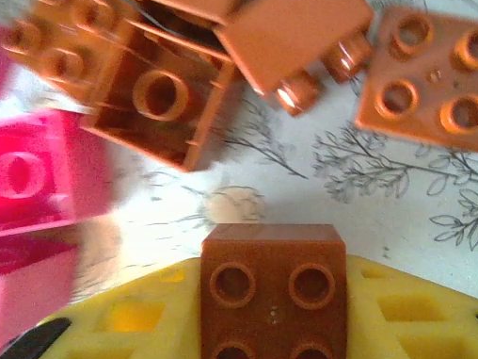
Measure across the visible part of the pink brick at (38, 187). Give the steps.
True size ≈ 3.1 cm
Endpoints: (26, 114), (45, 228)
Size in pixels = sqrt((45 - 26)^2 + (228 - 114)^2) = 116 px
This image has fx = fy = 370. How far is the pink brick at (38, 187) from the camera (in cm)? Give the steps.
Distance from the camera = focal length * true size / size in pixels = 370 * 3.1 / 116 = 9.9 cm
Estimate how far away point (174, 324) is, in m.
0.063
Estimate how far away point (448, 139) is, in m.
0.087
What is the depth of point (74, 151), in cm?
10.3
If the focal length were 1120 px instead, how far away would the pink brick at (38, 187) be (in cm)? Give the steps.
Distance from the camera = focal length * true size / size in pixels = 1120 * 3.1 / 116 = 29.9 cm
